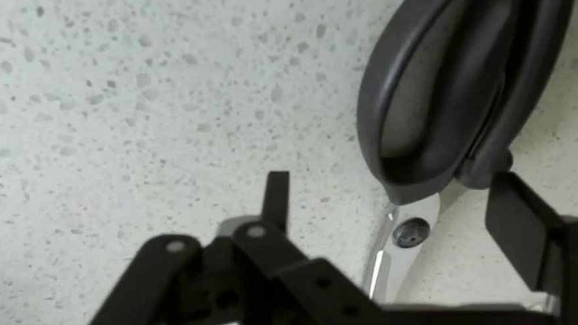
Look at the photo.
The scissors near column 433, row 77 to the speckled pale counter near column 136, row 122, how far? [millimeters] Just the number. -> 106
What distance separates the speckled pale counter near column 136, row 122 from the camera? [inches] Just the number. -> 6.5
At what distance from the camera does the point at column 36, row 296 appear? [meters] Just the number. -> 0.209
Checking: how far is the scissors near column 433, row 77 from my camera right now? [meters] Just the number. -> 0.173
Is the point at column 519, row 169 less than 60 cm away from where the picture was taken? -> yes
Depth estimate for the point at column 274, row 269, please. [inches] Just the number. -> 4.0
